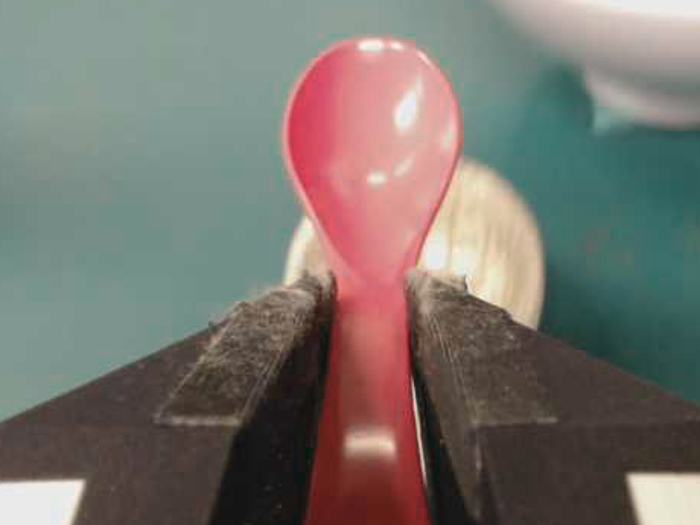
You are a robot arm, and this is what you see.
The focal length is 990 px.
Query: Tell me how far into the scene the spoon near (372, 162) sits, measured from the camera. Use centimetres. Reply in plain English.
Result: Roughly 17.1cm from the viewpoint.
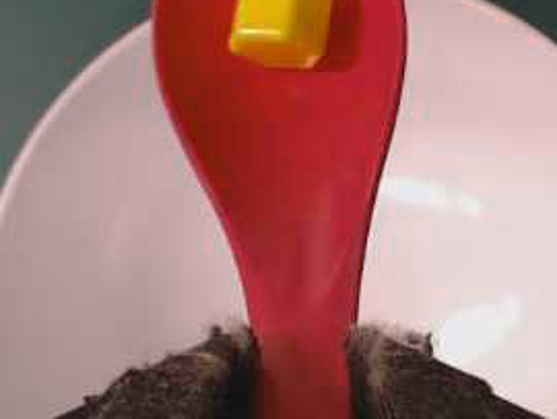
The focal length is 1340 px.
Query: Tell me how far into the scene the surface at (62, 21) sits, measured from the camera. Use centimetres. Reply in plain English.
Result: Roughly 37.4cm from the viewpoint.
